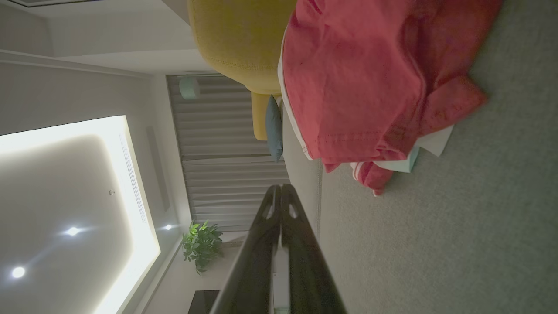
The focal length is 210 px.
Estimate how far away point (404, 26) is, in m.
0.107
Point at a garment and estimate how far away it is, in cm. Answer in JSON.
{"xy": [366, 83], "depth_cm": 14.8}
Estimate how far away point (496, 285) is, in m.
0.110
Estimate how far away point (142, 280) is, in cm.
299.7
